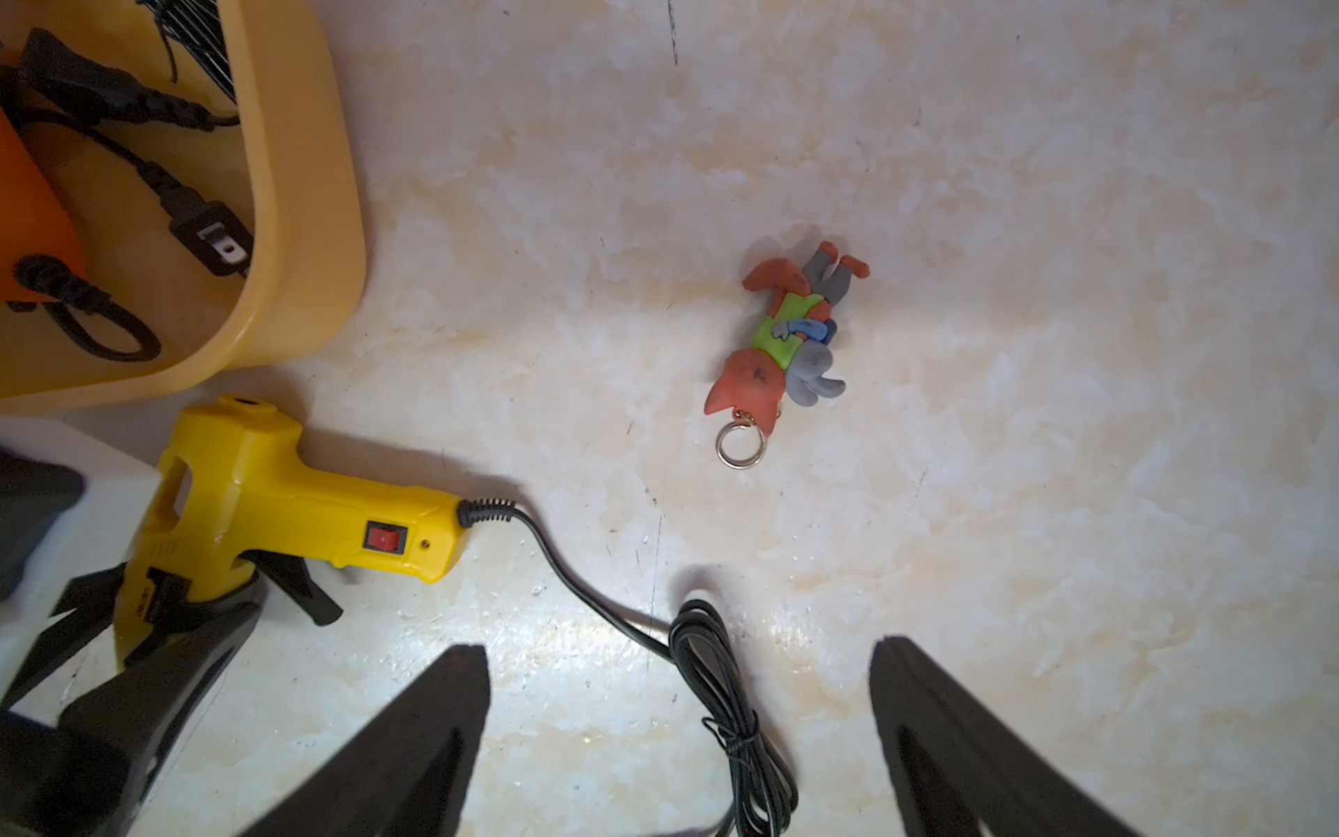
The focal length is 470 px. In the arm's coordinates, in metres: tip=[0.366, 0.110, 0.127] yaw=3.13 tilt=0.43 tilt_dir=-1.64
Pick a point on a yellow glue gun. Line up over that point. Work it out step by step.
Yellow glue gun: at (267, 513)
Where the gripper would land: (667, 521)
Offset right in the picture ≈ -0.156 m
Offset up in the picture ≈ 0.010 m
Picture right, in the arm's axes = (cos(yaw), sin(yaw)) = (cos(3.13), sin(3.13)) = (-1.000, 0.012)
Picture up, in the arm's axes = (-sin(yaw), cos(yaw)) = (-0.012, -1.000)
Move = offset right * picture right + offset up * picture up = -0.156 * (-1.000, 0.012) + 0.010 * (-0.012, -1.000) = (0.156, -0.012) m
Target = tip + move = (0.366, 0.110) + (0.156, -0.012) = (0.522, 0.098) m
Length of the move = sqrt(0.156^2 + (-0.012)^2) = 0.156 m
Lined up already (within 0.02 m)? 0.156 >= 0.02, so no
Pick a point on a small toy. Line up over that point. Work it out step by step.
Small toy: at (783, 361)
Where the gripper would land: (667, 521)
Offset right in the picture ≈ 0.045 m
Offset up in the picture ≈ 0.068 m
Picture right, in the arm's axes = (cos(yaw), sin(yaw)) = (cos(3.13), sin(3.13)) = (-1.000, 0.012)
Picture up, in the arm's axes = (-sin(yaw), cos(yaw)) = (-0.012, -1.000)
Move = offset right * picture right + offset up * picture up = 0.045 * (-1.000, 0.012) + 0.068 * (-0.012, -1.000) = (-0.046, -0.067) m
Target = tip + move = (0.366, 0.110) + (-0.046, -0.067) = (0.320, 0.043) m
Length of the move = sqrt((-0.046)^2 + (-0.067)^2) = 0.081 m
Lined up already (within 0.02 m)? 0.081 >= 0.02, so no
